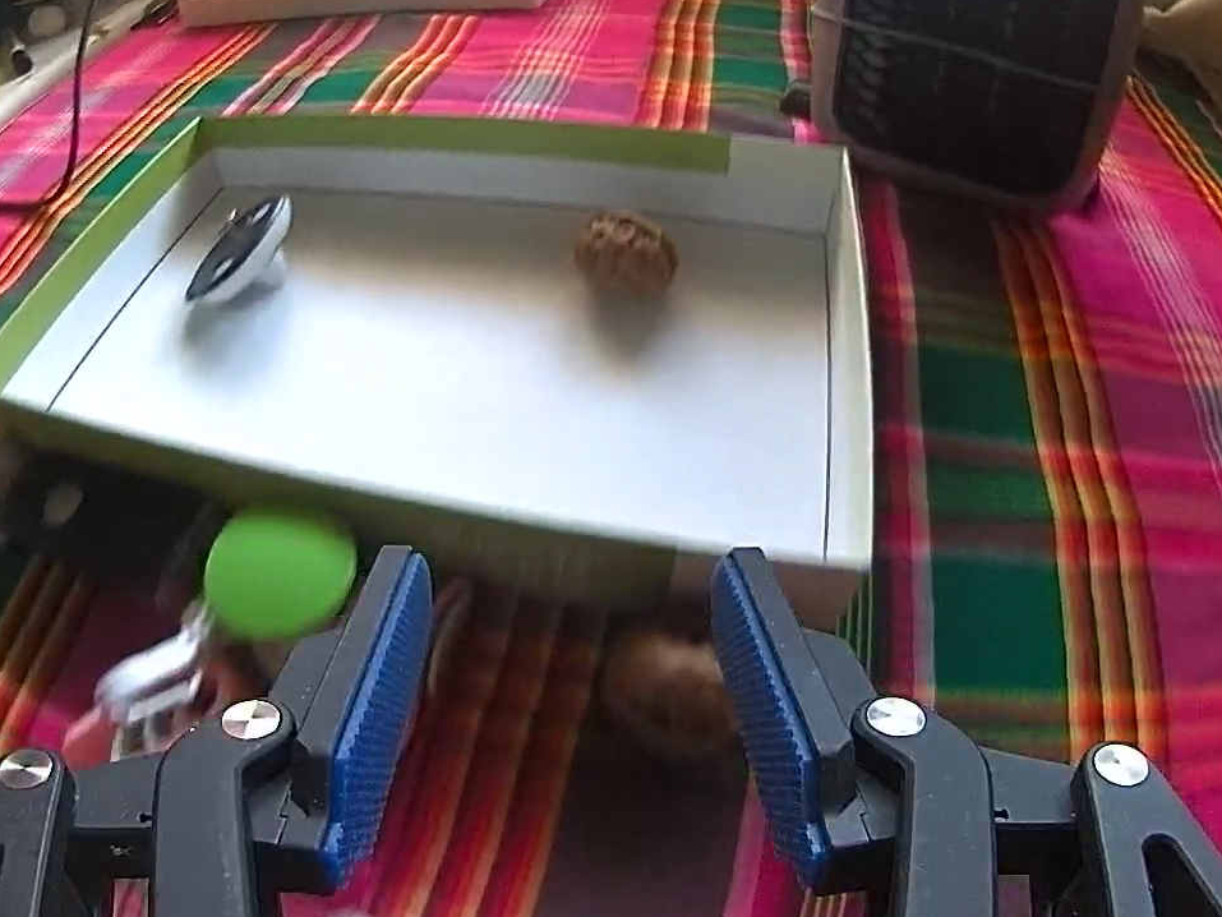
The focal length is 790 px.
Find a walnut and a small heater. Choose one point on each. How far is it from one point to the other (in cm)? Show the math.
Walnut: at (626, 248), depth ~ 21.7 cm
Small heater: at (977, 12), depth ~ 21.2 cm
Offset across the image ~ 14.4 cm
Depth offset = 21.7 - 21.2 = 0.5 cm
Distance = sqrt(offset across the image**2 + depth offset**2) = sqrt(14.4**2 + 0.5**2) = 14.4 cm
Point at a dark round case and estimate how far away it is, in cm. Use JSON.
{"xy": [236, 266], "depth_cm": 22.8}
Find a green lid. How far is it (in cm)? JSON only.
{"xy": [280, 574], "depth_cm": 14.5}
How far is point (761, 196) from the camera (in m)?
0.242
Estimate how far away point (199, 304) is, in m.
0.245
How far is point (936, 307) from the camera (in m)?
0.230
